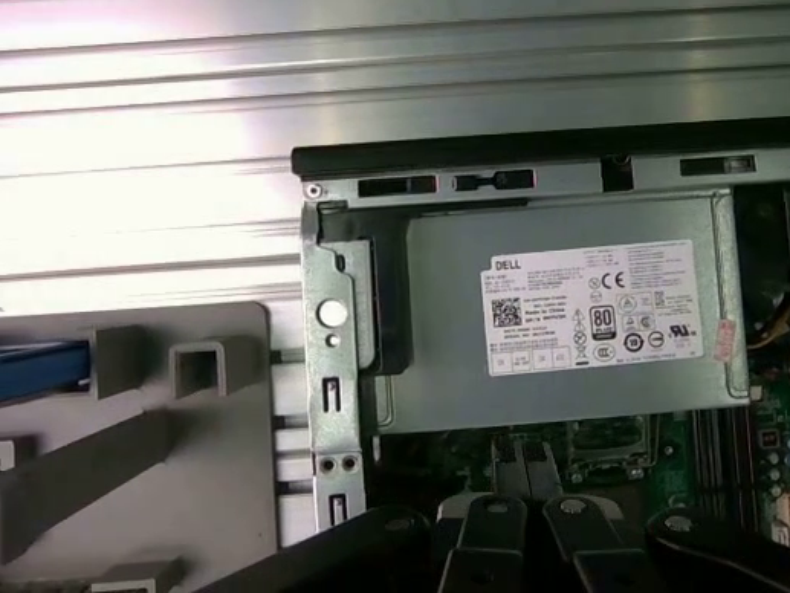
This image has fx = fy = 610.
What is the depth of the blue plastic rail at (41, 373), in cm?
30.5
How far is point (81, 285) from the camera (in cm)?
36.7
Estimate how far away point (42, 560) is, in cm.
34.9
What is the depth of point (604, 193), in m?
0.210
